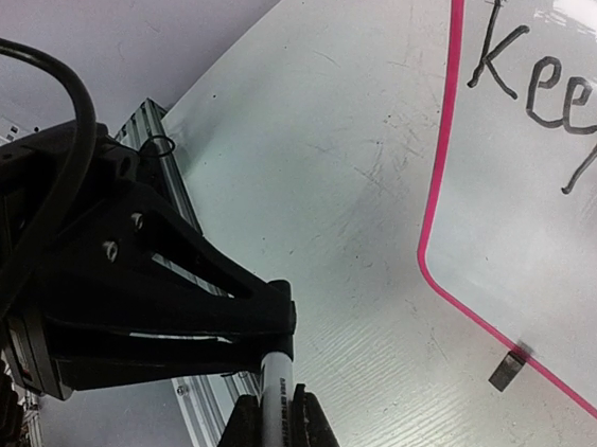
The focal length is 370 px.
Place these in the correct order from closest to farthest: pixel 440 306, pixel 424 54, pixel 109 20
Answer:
pixel 440 306, pixel 424 54, pixel 109 20

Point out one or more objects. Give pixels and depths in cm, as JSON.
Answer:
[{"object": "marker", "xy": [279, 378], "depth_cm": 10.0}]

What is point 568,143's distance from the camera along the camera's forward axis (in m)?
0.120

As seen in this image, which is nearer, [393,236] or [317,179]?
[393,236]

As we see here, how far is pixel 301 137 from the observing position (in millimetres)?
389

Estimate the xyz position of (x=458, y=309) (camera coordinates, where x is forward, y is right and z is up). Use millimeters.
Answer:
(246, 118, -63)

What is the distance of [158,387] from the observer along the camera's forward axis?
14.38 inches

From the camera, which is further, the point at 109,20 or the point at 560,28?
the point at 109,20

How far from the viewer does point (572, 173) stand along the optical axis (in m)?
0.124

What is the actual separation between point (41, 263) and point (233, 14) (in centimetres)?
56.9

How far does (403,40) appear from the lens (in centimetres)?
35.5

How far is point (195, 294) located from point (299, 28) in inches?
18.28

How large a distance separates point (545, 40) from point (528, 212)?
0.079m

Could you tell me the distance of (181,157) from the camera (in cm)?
50.5

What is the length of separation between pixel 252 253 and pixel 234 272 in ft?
0.795

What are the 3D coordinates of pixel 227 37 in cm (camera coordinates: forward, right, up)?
(55.4, -11.6, 31.5)

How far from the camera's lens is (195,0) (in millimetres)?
482

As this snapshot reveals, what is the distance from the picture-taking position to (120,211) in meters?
0.118
